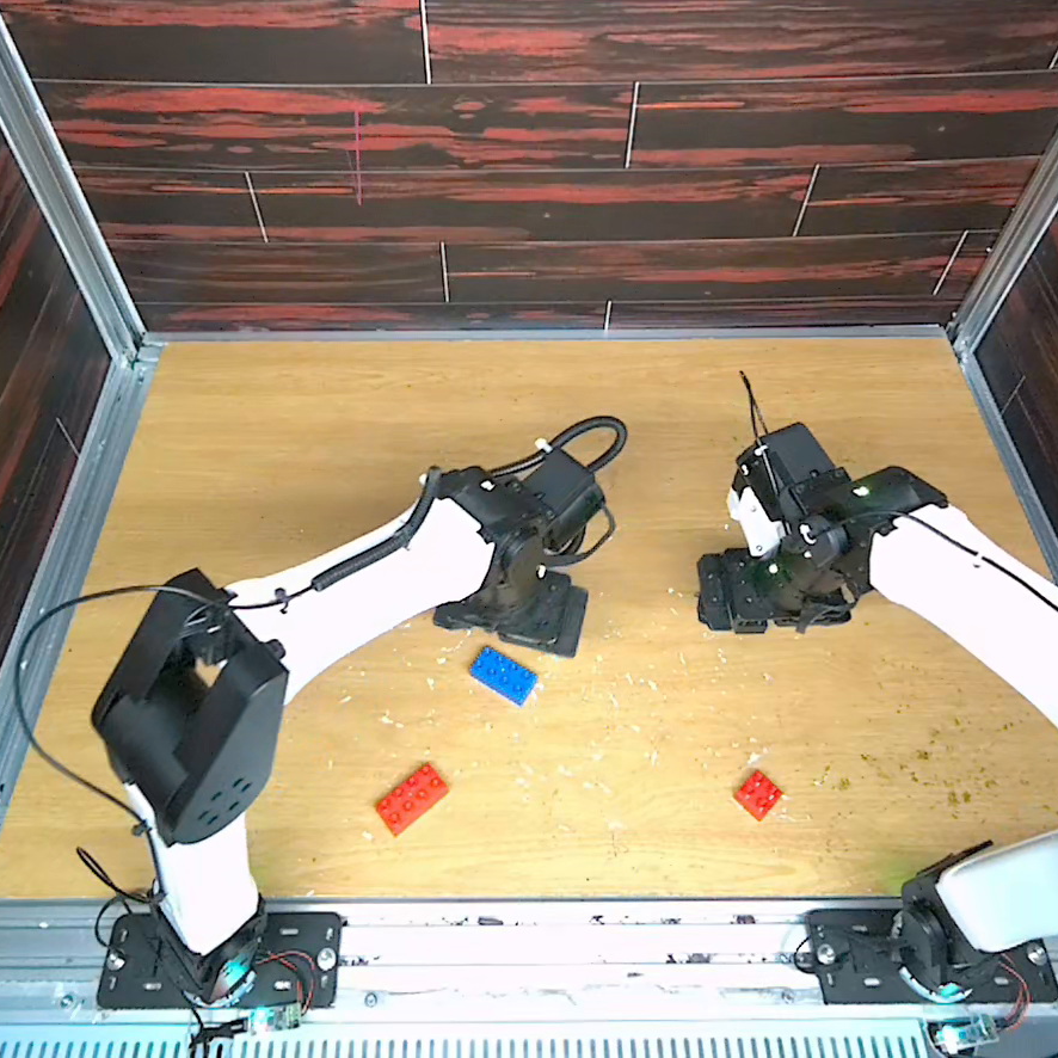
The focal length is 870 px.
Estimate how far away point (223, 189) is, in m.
1.06
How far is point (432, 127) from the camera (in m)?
0.99
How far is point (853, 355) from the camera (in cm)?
121.2
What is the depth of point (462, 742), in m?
0.88
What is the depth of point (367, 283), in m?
1.18
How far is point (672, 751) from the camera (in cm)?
86.8
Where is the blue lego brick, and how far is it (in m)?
(492, 670), 0.903 m
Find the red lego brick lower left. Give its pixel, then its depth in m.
(417, 795), 0.829 m
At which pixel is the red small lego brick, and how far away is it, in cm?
(760, 795), 82.5 cm
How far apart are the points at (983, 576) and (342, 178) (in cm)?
80.2
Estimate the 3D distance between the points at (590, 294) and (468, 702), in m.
0.57
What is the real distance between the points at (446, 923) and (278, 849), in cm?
16.9
